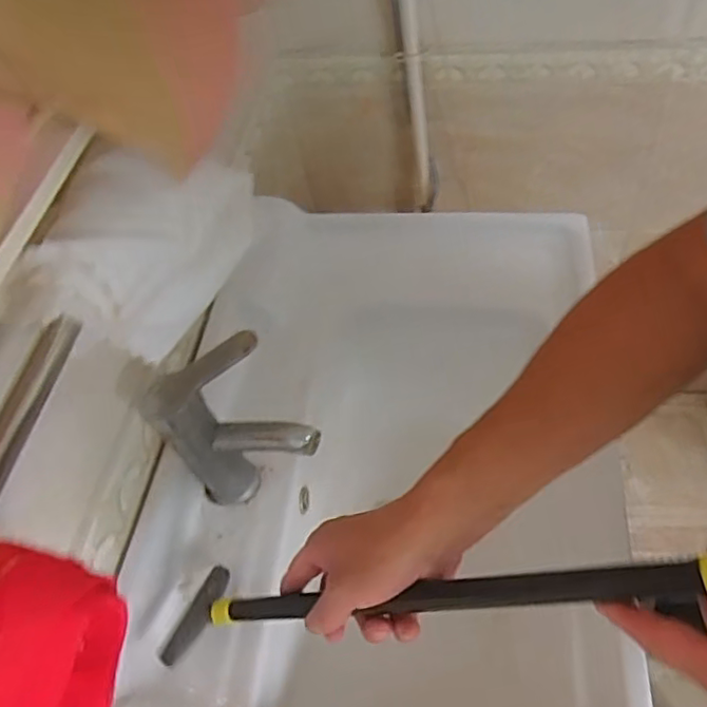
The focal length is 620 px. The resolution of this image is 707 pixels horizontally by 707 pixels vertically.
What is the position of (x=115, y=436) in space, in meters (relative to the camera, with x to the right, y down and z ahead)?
(-0.206, 0.073, 0.599)

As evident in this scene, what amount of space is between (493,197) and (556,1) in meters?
0.346

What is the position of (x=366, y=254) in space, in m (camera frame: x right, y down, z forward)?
(0.024, -0.129, 0.808)

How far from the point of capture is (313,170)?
1.168m

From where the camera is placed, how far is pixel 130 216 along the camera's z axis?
16.31 inches

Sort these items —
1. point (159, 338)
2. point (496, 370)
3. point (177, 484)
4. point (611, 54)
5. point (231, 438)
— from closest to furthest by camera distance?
1. point (159, 338)
2. point (231, 438)
3. point (177, 484)
4. point (496, 370)
5. point (611, 54)

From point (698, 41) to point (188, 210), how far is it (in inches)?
32.13

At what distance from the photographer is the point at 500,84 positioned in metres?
0.932

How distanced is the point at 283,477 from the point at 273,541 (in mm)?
65

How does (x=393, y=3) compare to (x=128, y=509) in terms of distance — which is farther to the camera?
(x=393, y=3)

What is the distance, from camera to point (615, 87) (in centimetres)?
91.3

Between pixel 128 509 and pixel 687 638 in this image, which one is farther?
pixel 128 509

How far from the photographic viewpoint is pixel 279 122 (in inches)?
41.58

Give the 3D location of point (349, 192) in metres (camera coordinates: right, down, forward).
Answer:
(0.004, -0.316, 1.222)

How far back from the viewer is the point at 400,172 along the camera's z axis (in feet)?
3.813

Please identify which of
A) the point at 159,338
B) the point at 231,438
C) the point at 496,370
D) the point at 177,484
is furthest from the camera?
the point at 496,370

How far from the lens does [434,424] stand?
769 mm

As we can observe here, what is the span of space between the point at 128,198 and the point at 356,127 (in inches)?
28.80

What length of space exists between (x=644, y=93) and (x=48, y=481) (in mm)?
944

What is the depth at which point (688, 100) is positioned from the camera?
2.995 ft

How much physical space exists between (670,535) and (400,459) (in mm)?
914

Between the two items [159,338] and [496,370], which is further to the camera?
[496,370]

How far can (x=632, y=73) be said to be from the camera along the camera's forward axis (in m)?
0.893
